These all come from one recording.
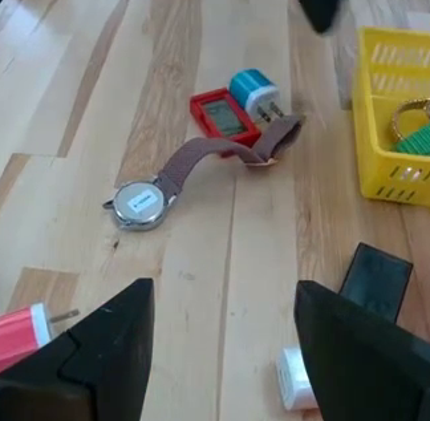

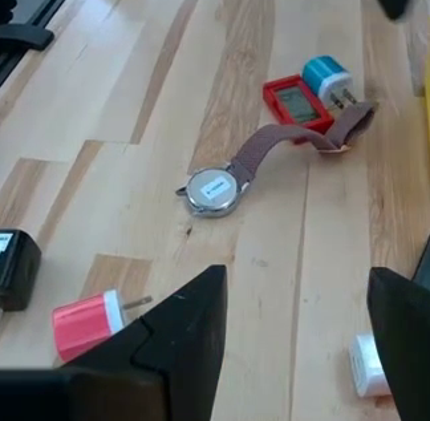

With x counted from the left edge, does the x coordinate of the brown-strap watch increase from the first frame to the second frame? yes
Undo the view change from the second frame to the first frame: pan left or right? left
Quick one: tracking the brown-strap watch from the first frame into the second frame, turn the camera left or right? right
